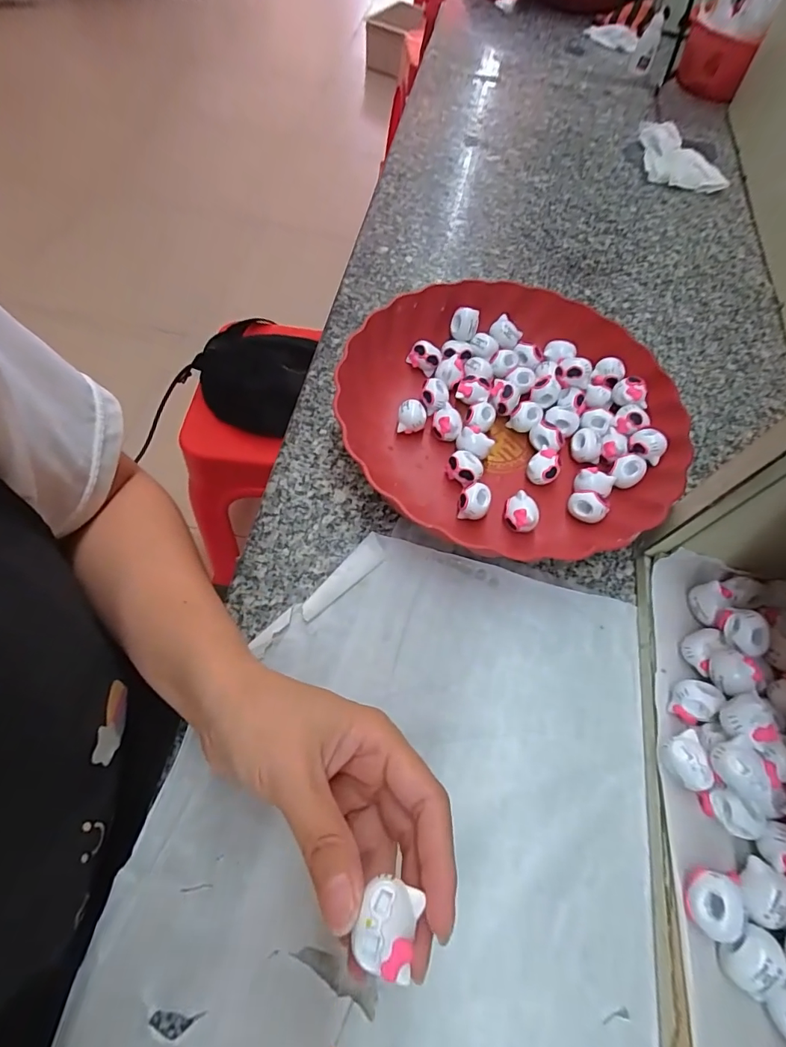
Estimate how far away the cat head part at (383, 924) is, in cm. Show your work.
Edges: (396, 878), (377, 977)
True size ≈ 3.4 cm
Size in pixels = √((396 - 377)² + (977 - 878)²) = 101 px
Focal length ≈ 460 px
Distance from the camera = focal length · true size / size in pixels = 460 · 3.4 / 101 = 15.5 cm
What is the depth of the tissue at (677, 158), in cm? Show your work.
Edges: (641, 124), (710, 193)
True size ≈ 12.5 cm
Size in pixels = √((710 - 641)² + (193 - 124)²) = 98 px
Distance from the camera = focal length · true size / size in pixels = 460 · 12.5 / 98 = 58.7 cm
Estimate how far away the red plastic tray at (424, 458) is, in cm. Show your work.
Edges: (336, 421), (689, 421)
True size ≈ 26.5 cm
Size in pixels = 689 - 336 = 353 px
Distance from the camera = focal length · true size / size in pixels = 460 · 26.5 / 353 = 34.5 cm
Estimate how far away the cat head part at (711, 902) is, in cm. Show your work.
Edges: (715, 871), (715, 943)
True size ≈ 3.3 cm
Size in pixels = 943 - 871 = 72 px
Distance from the camera = focal length · true size / size in pixels = 460 · 3.3 / 72 = 21.1 cm
